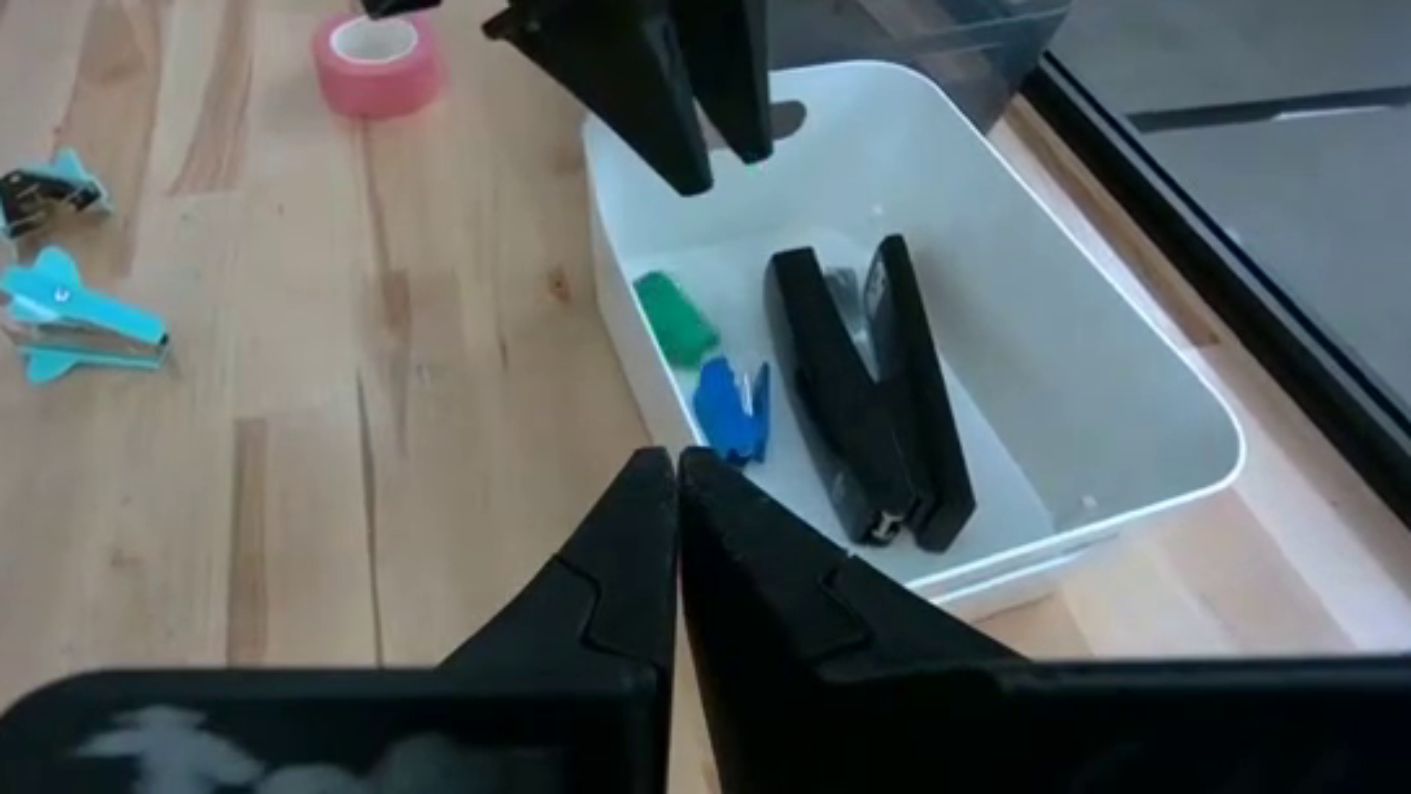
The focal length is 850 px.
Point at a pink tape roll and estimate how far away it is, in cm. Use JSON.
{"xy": [377, 60], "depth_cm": 40.3}
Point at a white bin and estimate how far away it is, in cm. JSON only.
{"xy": [1098, 432], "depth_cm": 26.7}
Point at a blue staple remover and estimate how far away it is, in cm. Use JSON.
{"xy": [73, 328], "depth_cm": 29.8}
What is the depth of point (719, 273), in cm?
35.9
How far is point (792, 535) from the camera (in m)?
0.079
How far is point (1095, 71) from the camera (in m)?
2.116
